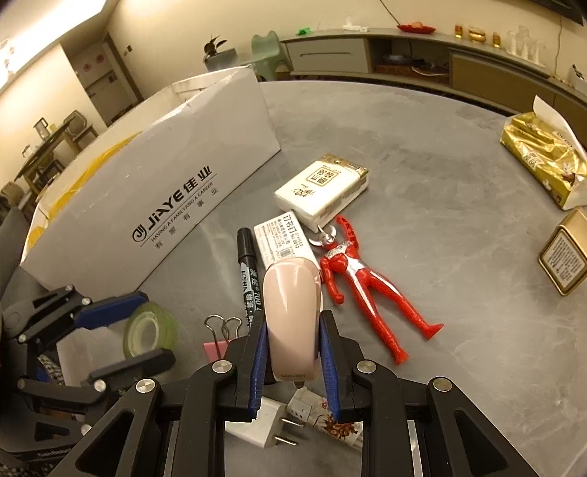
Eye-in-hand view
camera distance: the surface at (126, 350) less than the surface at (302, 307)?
no

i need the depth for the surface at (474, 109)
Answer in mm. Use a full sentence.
The surface at (474, 109) appears at a camera distance of 298 mm.

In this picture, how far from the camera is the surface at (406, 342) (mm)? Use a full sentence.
The range from the camera to the surface at (406, 342) is 142 mm.

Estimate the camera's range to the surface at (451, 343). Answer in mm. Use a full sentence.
From the viewpoint of this photo, the surface at (451, 343) is 132 mm away.

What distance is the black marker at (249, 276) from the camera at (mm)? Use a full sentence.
The black marker at (249, 276) sits 189 mm from the camera.

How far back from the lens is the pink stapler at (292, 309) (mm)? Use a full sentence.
The z-distance from the camera to the pink stapler at (292, 309) is 104 mm.

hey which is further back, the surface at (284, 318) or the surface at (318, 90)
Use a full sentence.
Seen from the camera, of the surface at (284, 318) and the surface at (318, 90) the further one is the surface at (318, 90).

